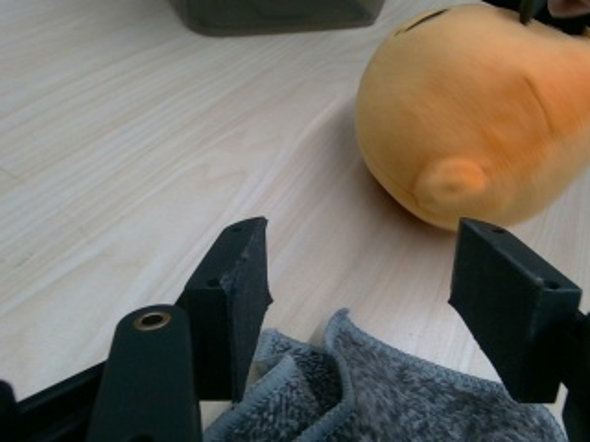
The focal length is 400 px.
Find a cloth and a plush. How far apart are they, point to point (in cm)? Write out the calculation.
Cloth: at (388, 402), depth ≈ 15.6 cm
Plush: at (489, 111), depth ≈ 17.7 cm
Difference across the image ≈ 12.9 cm
Depth difference = 17.7 − 15.6 = 2.1 cm
Distance = √(difference across the image² + depth difference²) = √(12.9² + 2.1²) = 13.1 cm
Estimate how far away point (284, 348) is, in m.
0.171
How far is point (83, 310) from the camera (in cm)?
17.1
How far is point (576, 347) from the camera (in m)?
0.069
